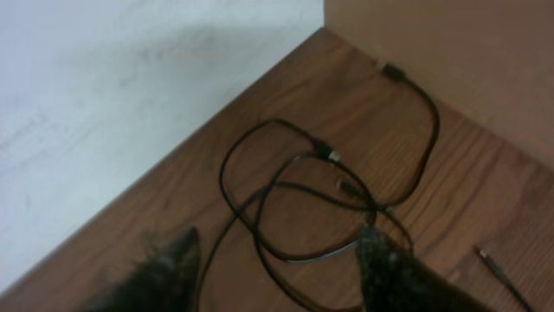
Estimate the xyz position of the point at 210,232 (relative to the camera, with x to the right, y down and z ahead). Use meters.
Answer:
(-0.077, 0.095, 0.341)

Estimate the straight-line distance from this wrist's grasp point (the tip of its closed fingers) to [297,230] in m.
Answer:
0.238

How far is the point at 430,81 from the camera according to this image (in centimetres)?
35.4

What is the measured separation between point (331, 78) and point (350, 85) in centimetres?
2.8

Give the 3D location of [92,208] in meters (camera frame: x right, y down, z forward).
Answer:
(-0.231, 0.068, 0.353)

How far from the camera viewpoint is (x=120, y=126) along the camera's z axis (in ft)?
1.002

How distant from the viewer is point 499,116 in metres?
0.316

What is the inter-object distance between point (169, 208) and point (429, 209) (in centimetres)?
31.3

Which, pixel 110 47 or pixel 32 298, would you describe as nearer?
pixel 110 47

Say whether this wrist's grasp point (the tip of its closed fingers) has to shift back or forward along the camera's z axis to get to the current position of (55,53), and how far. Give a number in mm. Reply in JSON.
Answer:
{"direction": "forward", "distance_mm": 125}

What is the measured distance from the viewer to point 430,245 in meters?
0.295

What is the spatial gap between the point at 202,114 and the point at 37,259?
27.1 centimetres

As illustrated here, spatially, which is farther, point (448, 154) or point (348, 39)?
point (348, 39)

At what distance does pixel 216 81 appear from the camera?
36.4 cm

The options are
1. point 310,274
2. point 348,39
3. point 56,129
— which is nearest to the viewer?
point 56,129

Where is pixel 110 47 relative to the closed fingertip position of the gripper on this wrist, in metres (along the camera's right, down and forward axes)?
(-0.144, -0.129, 0.150)

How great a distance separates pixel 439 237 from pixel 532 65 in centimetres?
18.4

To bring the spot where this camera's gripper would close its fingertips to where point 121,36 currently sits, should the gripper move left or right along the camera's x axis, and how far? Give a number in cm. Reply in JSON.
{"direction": "left", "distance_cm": 13.4}

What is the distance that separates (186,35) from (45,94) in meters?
0.137

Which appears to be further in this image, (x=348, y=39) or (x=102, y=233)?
(x=348, y=39)

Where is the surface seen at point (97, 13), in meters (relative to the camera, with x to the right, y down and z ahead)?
(-0.141, -0.113, 0.222)

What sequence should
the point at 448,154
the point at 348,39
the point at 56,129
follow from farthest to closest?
the point at 348,39
the point at 448,154
the point at 56,129

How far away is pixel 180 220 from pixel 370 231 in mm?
229

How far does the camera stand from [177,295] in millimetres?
73

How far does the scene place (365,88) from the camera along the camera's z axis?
1.268 feet

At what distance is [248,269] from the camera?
1.038ft

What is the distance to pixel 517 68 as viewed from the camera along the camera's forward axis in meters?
0.263
